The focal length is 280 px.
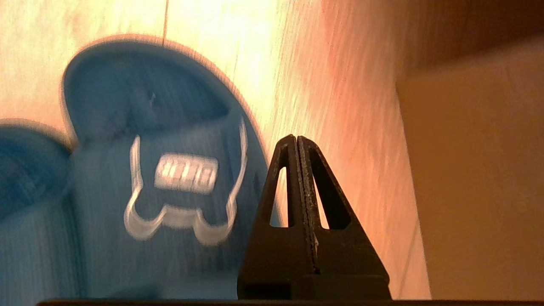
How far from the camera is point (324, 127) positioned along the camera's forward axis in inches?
8.30

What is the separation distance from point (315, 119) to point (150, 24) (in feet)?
0.458

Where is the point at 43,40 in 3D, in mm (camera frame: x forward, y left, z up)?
(194, 162, 83)

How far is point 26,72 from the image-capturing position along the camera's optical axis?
7.64 inches

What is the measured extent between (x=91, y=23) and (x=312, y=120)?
0.175 meters

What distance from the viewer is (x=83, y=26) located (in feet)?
0.642

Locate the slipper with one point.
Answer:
(161, 183)

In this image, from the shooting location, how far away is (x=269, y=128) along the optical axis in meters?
0.208

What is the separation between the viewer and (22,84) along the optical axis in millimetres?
194

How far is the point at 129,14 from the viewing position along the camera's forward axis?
19.8 cm

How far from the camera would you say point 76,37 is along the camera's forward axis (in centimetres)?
19.5

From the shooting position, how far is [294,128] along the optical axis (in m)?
0.208

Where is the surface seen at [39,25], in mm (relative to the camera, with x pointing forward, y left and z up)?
(193, 164, 92)
